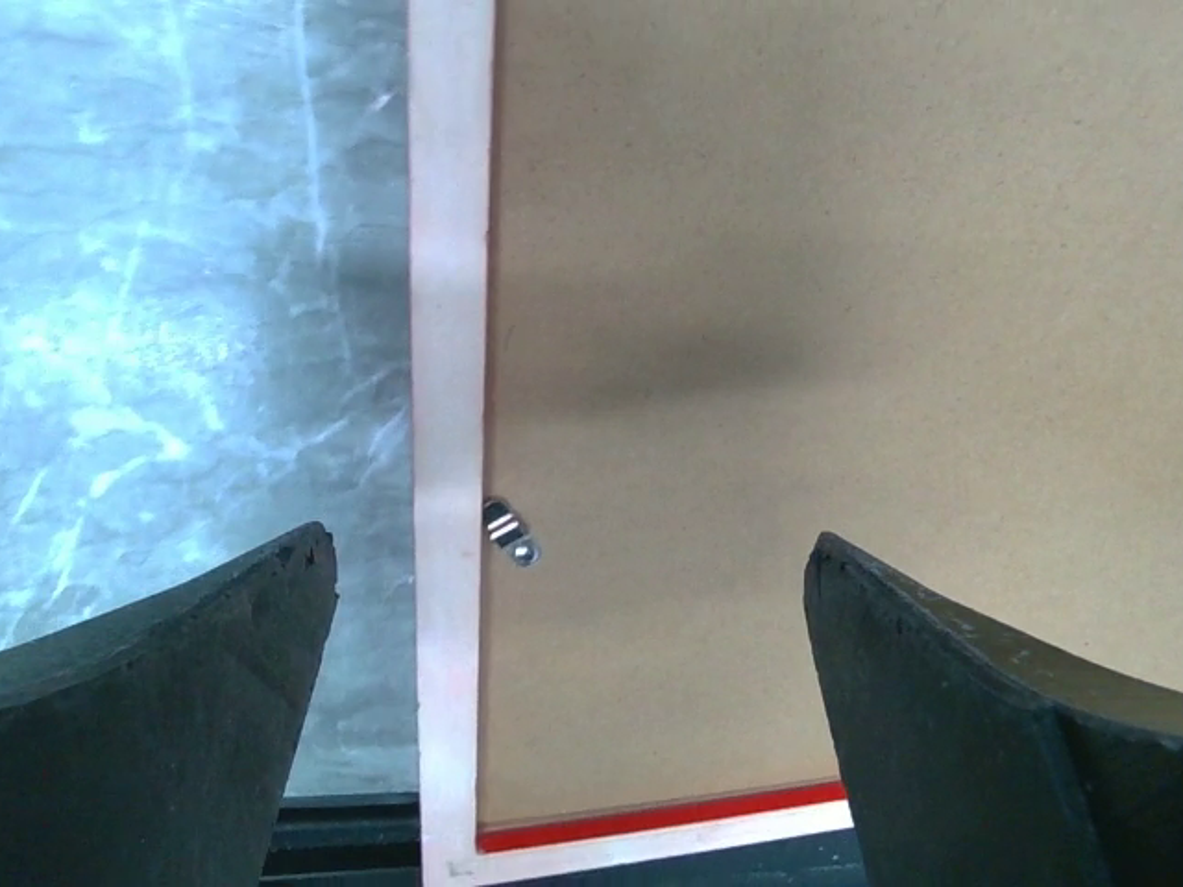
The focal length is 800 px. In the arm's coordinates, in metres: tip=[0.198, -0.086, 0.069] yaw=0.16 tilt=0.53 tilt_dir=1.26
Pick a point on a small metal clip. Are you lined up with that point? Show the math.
Small metal clip: at (509, 534)
Where the gripper would land: (524, 439)
Gap right in the image ≈ -0.004 m
Gap up in the image ≈ -0.027 m
Image right, in the arm's axes = (cos(yaw), sin(yaw)) = (cos(0.16), sin(0.16)) = (0.987, 0.159)
Image up, in the arm's axes = (-sin(yaw), cos(yaw)) = (-0.159, 0.987)
Move = gap right × image right + gap up × image up = -0.004 × (0.987, 0.159) + (-0.027) × (-0.159, 0.987) = (0.000, -0.027) m
Target = tip + move = (0.198, -0.086) + (0.000, -0.027) = (0.198, -0.113) m
Distance to move = √(0.000² + (-0.027)²) = 0.027 m
Lined up (within 0.02 m)? 0.027 ≥ 0.02, so no
